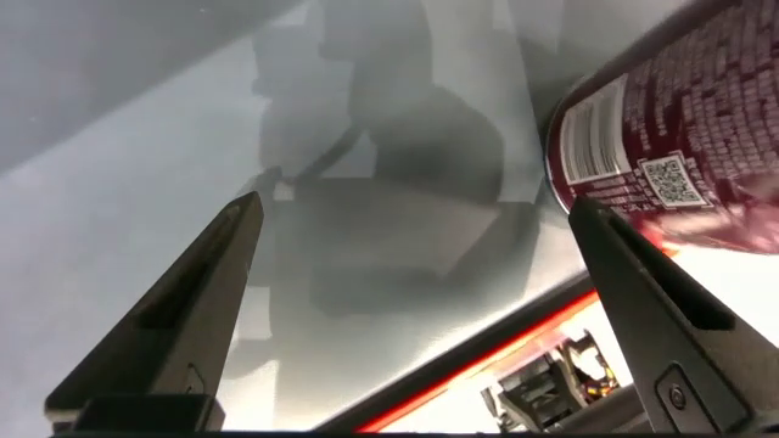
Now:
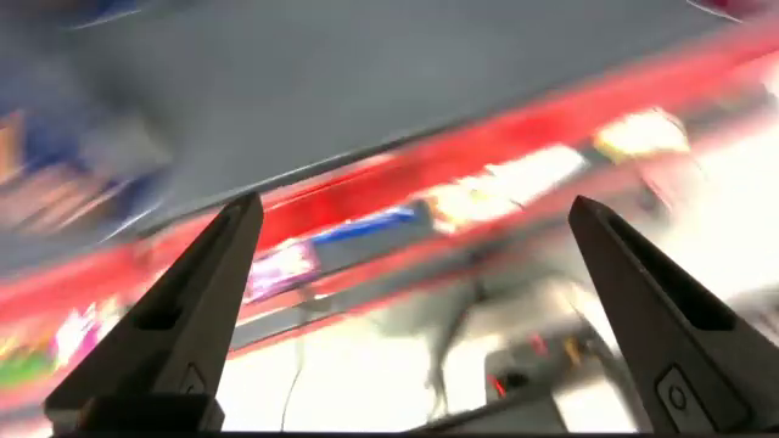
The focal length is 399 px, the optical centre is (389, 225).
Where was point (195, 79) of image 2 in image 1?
out of view
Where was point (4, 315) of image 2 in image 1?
out of view
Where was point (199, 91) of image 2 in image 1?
out of view
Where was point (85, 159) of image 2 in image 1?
out of view
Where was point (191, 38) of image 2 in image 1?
out of view
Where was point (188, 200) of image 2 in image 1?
out of view
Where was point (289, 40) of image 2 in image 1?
out of view
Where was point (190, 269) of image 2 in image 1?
on the gripper
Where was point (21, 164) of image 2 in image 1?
out of view
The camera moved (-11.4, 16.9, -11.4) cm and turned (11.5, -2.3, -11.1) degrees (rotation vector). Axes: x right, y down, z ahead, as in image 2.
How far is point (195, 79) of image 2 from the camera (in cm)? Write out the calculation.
In image 1: out of view, so can't triangulate
Depth ≈ 25.6 cm
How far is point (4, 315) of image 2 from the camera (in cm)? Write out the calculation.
In image 1: out of view, so can't triangulate
Depth ≈ 24.3 cm
